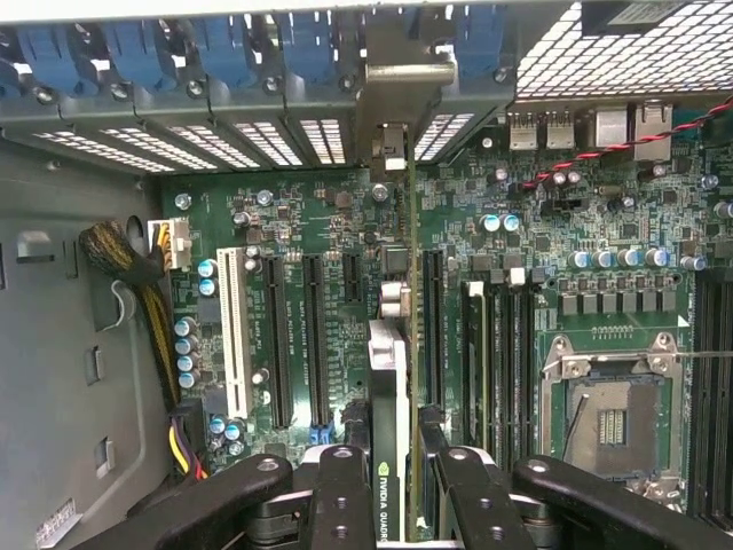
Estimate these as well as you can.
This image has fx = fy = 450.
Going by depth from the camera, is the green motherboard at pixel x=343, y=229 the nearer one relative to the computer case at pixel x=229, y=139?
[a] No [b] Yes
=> [a] No
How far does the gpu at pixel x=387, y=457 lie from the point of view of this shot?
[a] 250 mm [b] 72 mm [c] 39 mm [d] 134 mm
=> [d] 134 mm
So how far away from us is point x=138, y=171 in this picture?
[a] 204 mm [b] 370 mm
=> [a] 204 mm
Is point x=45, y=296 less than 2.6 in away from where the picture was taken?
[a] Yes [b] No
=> [b] No
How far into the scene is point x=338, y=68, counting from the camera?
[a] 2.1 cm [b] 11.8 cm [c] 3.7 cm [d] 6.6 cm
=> [b] 11.8 cm
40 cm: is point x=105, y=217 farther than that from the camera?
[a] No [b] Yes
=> [a] No
